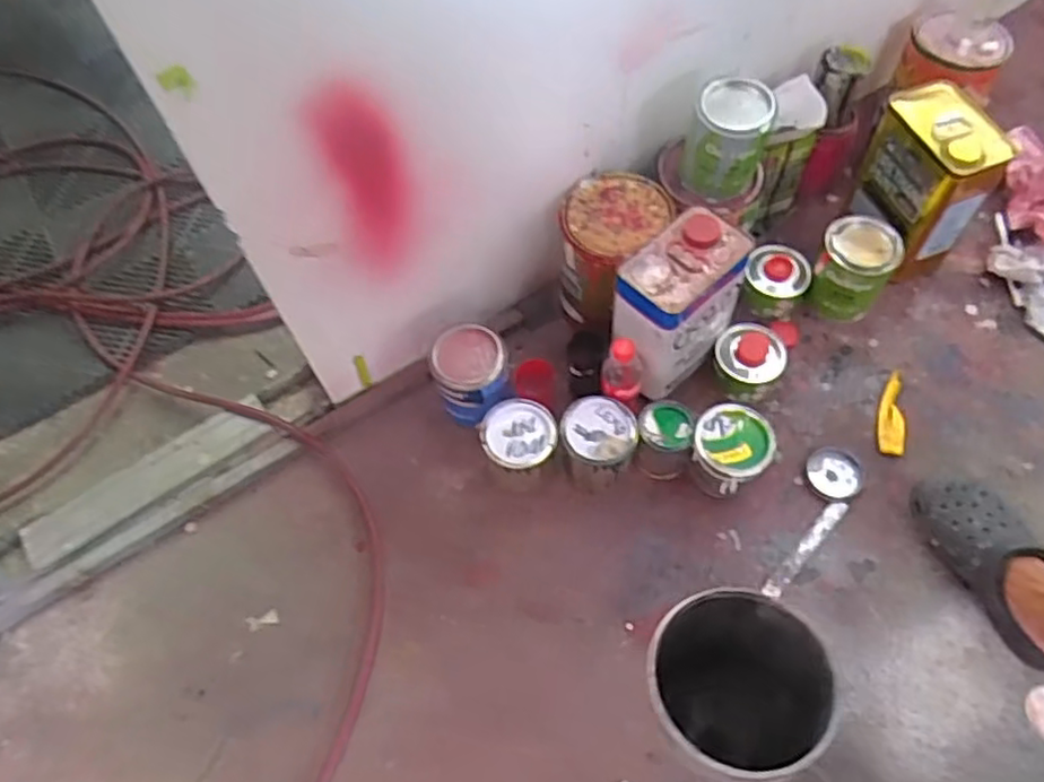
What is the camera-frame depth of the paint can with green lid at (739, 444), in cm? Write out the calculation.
Edge pixels: (729, 402), (729, 496)
Physical size across the view ≈ 12.8 cm
Apparent size = 496 − 402 = 94 px
Focal length ≈ 750 px
Depth = focal length × physical size / apparent size = 750 × 12.8 / 94 = 102.1 cm
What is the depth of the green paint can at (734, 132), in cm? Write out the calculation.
Edge pixels: (746, 77), (707, 202)
Physical size across the view ≈ 18.0 cm
Apparent size = √((746 − 707)² + (202 − 77)²) = 131 px
Depth = focal length × physical size / apparent size = 750 × 18.0 / 131 = 103.1 cm
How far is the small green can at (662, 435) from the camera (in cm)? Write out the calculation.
Edge pixels: (665, 399), (665, 480)
Physical size across the view ≈ 11.3 cm
Apparent size = 480 − 399 = 81 px
Depth = focal length × physical size / apparent size = 750 × 11.3 / 81 = 104.6 cm
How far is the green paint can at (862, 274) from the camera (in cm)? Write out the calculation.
Edge pixels: (855, 214), (855, 320)
Physical size across the view ≈ 16.0 cm
Apparent size = 320 − 214 = 106 px
Depth = focal length × physical size / apparent size = 750 × 16.0 / 106 = 113.2 cm
